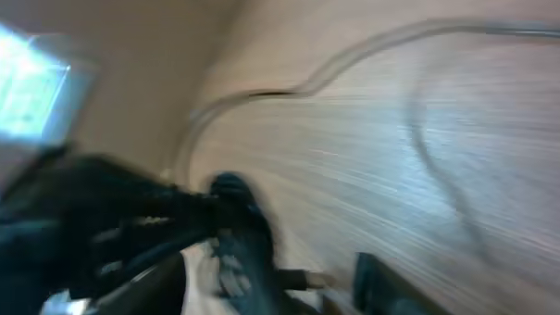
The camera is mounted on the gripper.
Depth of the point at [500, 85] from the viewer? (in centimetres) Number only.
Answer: 16.1
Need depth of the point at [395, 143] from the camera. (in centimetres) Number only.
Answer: 20.3
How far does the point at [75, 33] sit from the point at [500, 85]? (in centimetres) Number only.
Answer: 82.5
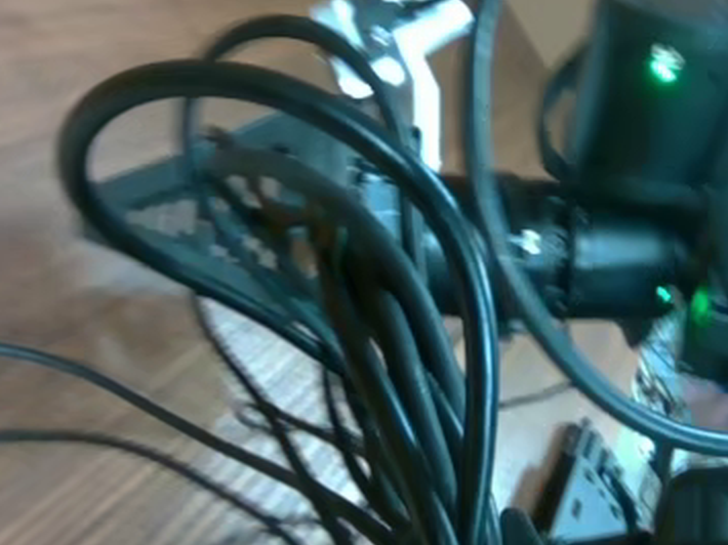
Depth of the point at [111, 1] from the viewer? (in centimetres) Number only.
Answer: 38.4
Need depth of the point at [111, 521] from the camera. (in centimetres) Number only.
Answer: 27.5
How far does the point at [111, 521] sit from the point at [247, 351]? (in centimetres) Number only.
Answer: 10.2
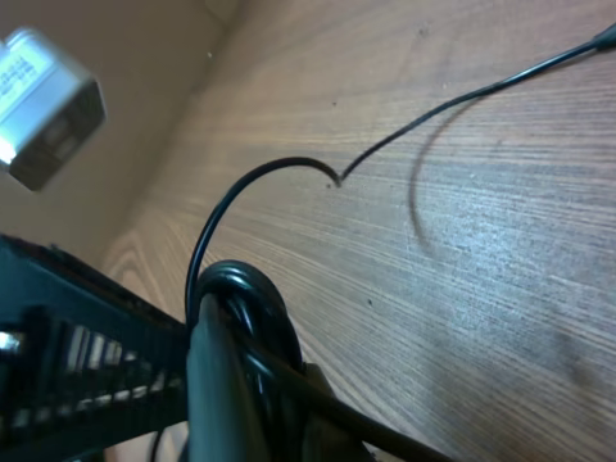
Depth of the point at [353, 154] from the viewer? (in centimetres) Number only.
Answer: 29.7
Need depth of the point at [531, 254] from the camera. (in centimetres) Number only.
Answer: 17.3
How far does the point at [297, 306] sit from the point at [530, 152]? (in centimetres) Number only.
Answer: 15.9
